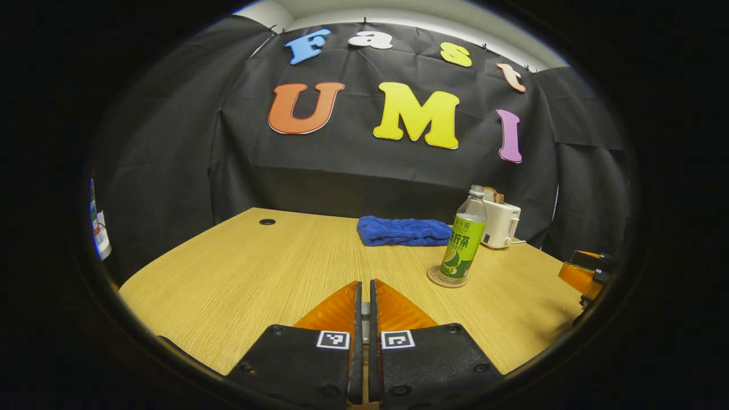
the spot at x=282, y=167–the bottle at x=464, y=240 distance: 609 millimetres
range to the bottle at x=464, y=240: 257 millimetres
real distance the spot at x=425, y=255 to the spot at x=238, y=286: 389 millimetres
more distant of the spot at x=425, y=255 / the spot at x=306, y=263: the spot at x=425, y=255
